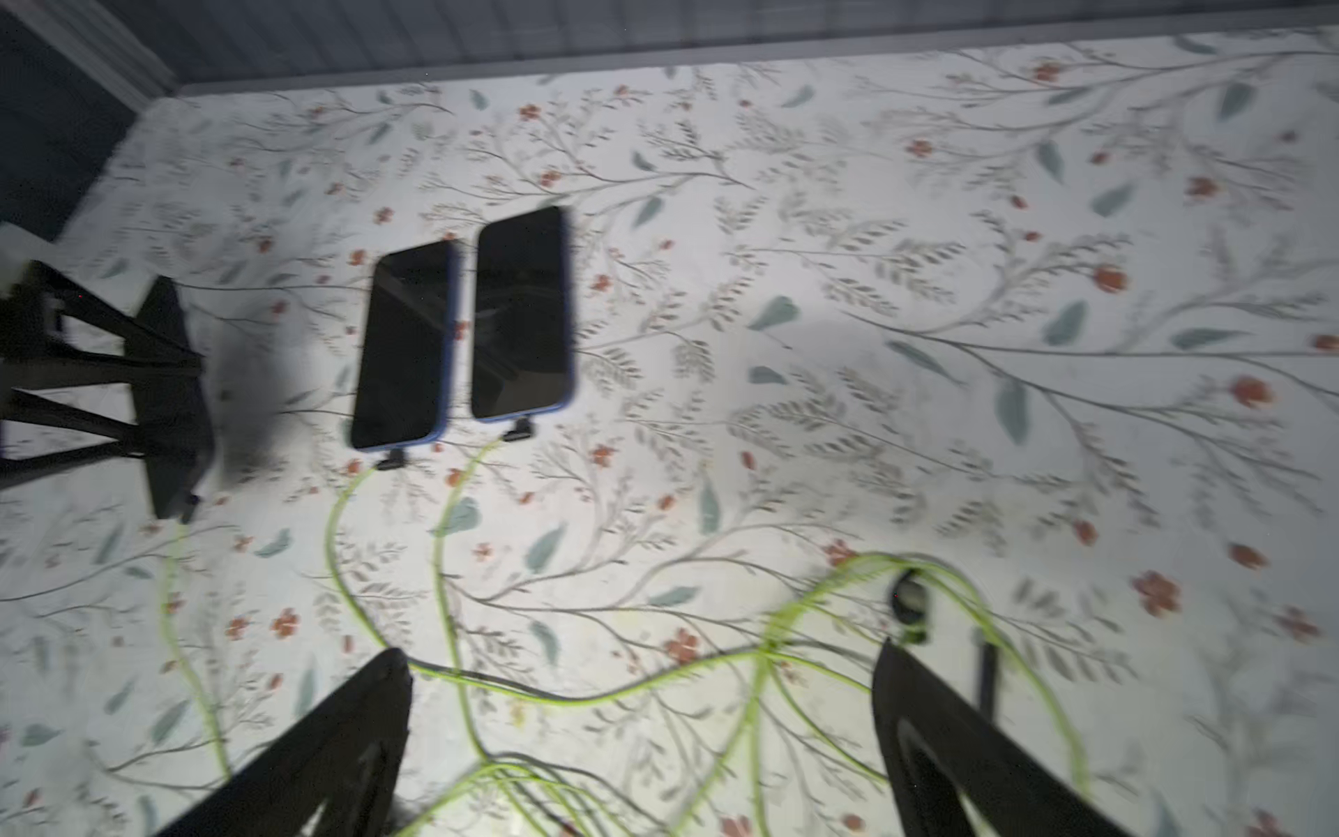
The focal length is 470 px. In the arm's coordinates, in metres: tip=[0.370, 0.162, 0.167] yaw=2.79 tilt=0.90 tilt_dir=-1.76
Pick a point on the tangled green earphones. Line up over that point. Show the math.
Tangled green earphones: pixel (766, 644)
Spot straight below the gripper: (714, 655)
Error right in the image: about 0.025 m
Error up in the image: about 0.005 m
Image right, in the arm's axes = (cos(yaw), sin(yaw)) = (cos(2.79), sin(2.79)) = (-0.939, 0.344)
Image up, in the arm's axes = (-sin(yaw), cos(yaw)) = (-0.344, -0.939)
Move = error right * image right + error up * image up = 0.025 * (-0.939, 0.344) + 0.005 * (-0.344, -0.939) = (-0.025, 0.004) m
Goal = tip + move = (0.370, 0.162) + (-0.025, 0.004) = (0.345, 0.166) m
Length of the move = sqrt((-0.025)^2 + 0.004^2) = 0.025 m
Lined up already (within 0.02 m)? 0.025 >= 0.02, so no
